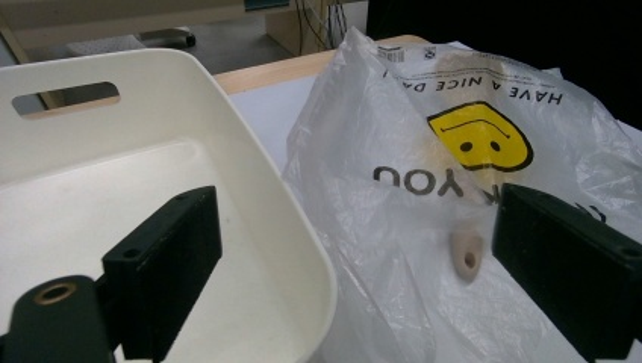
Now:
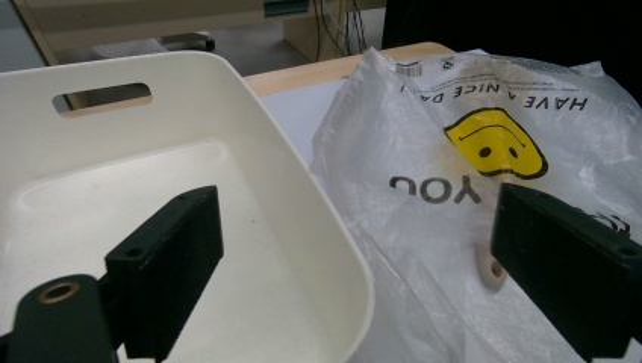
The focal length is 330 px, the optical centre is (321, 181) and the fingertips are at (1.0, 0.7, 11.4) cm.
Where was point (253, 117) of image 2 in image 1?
[223, 115]
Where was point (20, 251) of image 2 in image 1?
out of view
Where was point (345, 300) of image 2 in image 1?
[315, 298]
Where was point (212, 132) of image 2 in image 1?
[185, 131]
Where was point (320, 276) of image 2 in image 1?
[293, 274]
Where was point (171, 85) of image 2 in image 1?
[140, 84]
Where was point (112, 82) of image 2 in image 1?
[76, 82]
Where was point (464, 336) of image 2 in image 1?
[439, 328]
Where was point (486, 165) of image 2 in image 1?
[469, 159]
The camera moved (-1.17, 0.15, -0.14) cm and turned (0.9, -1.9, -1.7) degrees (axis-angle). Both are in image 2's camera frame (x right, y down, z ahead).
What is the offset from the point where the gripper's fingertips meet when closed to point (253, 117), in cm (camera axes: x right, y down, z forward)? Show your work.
In image 1: (223, 115)
Lens distortion: small
Without the rotation = (223, 115) rotated by (-0.9, 1.9, 1.7) degrees = (237, 118)
Parallax in x = 237 − 253 = -16 px
Pixels from centre = 237 − 321 = -84 px
Depth = (focal length × move right − pixels from centre × move ahead) / parallax = (330 × (-1.17) − (-84) × (-0.14)) / (-16) = (-386.1 − 11.76) / (-16) = -397.86 / (-16) = 24.9 cm
Right of the camera = (x − centre x) × depth / focal length = (253 − 321) × 24.9 / 330 = -5.1 cm
Down from the camera = (y − centre y) × depth / focal length = (117 − 181) × 24.9 / 330 = -4.8 cm
Offset = (right, down, depth) − fingertips = (-5.1, -4.8, 24.9) − (1.0, 0.7, 11.4) = (-6.1, -5.5, 13.5) cm
Between the fingers? no
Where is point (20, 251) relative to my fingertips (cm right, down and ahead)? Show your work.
In image 1: out of view, so can't triangulate
Estimated depth ≈ 23.6 cm
Right of the camera ≈ -21.8 cm
Down from the camera ≈ 5.1 cm
Offset = (right, down, depth) − fingertips = (-21.8, 5.1, 23.6) − (1.0, 0.7, 11.4) = (-22.8, 4.4, 12.2) cm
Between the fingers? no
